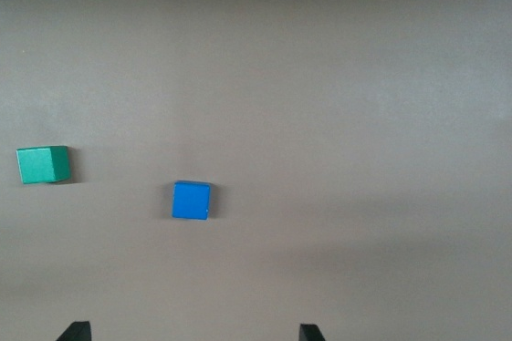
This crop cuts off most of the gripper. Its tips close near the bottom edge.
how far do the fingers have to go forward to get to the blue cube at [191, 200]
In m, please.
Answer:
0.337 m
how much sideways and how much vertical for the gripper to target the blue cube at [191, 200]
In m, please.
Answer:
left: 0.029 m and up: 0.027 m
